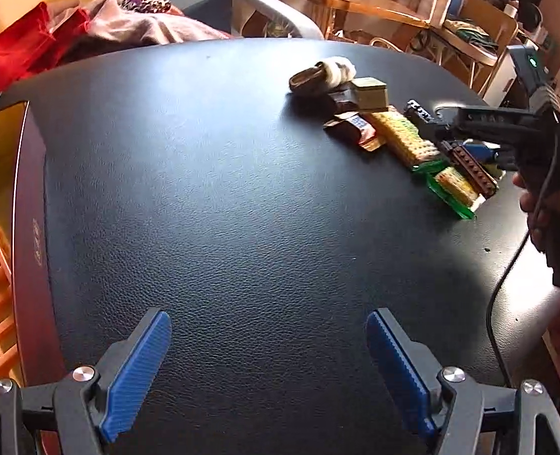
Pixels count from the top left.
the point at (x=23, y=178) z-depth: 14.5 cm
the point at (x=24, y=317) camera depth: 10.1 cm
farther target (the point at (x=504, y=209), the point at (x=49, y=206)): the point at (x=504, y=209)
